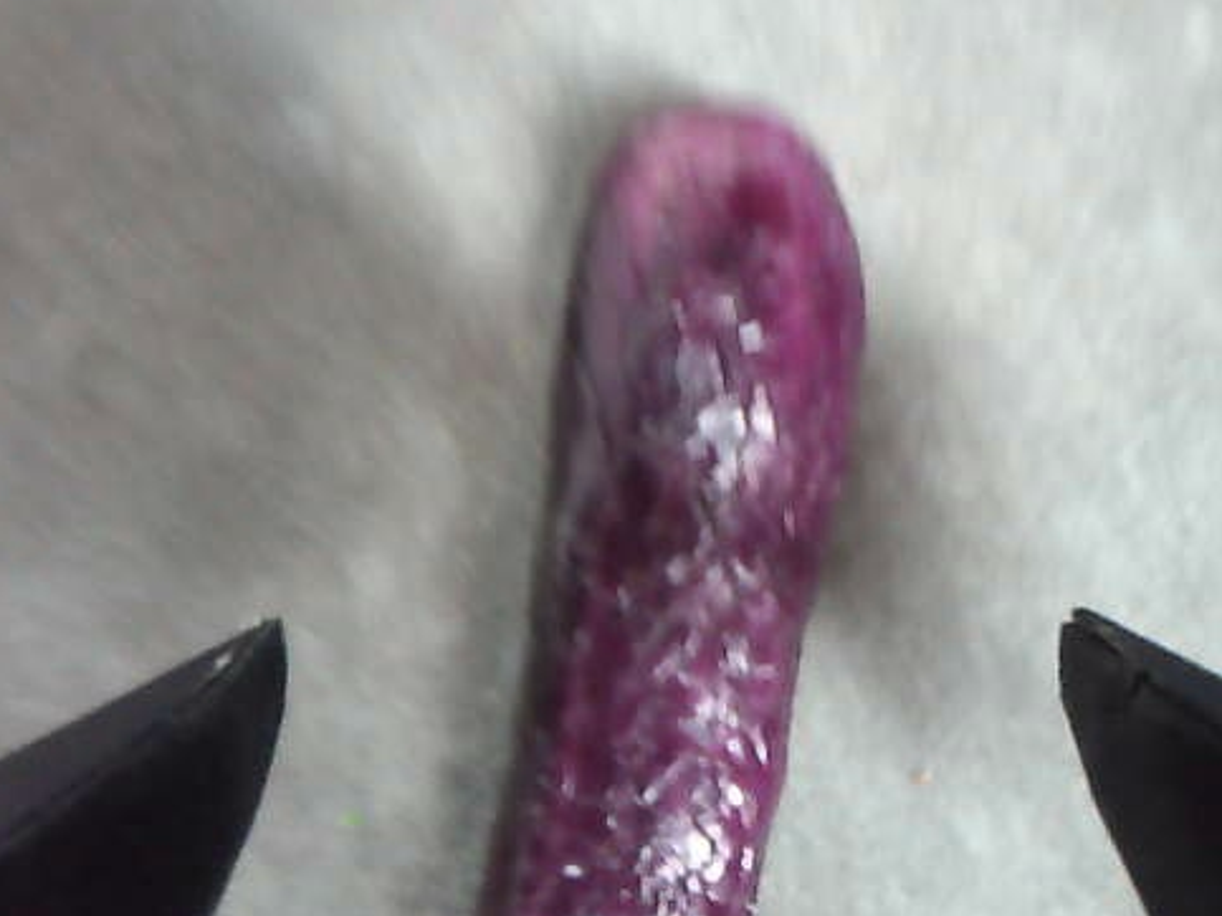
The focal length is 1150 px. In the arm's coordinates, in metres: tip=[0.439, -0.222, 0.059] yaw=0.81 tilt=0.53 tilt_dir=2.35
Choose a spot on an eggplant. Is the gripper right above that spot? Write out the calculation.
Eggplant: pixel (697, 626)
Where the gripper would land: (674, 650)
Offset right in the picture: about 0.003 m
Offset up in the picture: about 0.003 m
Picture right, in the arm's axes = (cos(yaw), sin(yaw)) = (cos(0.81), sin(0.81)) = (0.689, 0.724)
Picture up, in the arm's axes = (-sin(yaw), cos(yaw)) = (-0.724, 0.689)
Move = offset right * picture right + offset up * picture up = 0.003 * (0.689, 0.724) + 0.003 * (-0.724, 0.689) = (0.000, 0.004) m
Goal = tip + move = (0.439, -0.222) + (0.000, 0.004) = (0.439, -0.218) m
Length of the move = sqrt(0.000^2 + 0.004^2) = 0.004 m
Lined up (within 0.02 m)? 0.004 < 0.02, so yes
